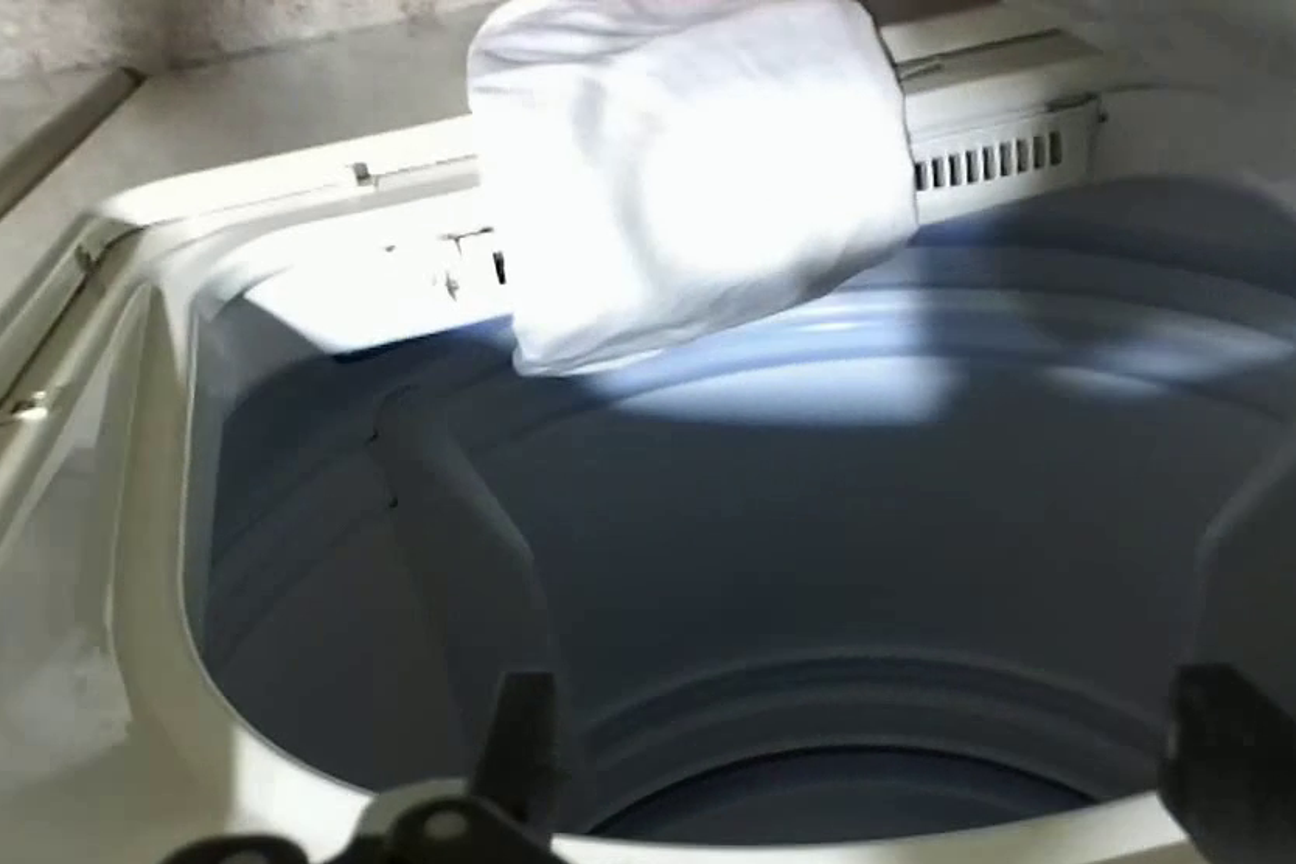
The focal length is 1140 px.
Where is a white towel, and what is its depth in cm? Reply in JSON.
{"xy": [693, 187], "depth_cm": 52.7}
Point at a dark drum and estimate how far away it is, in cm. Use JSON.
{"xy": [864, 513], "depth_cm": 85.5}
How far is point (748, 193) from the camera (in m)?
0.532
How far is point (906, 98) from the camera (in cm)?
54.7
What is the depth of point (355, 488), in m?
0.715
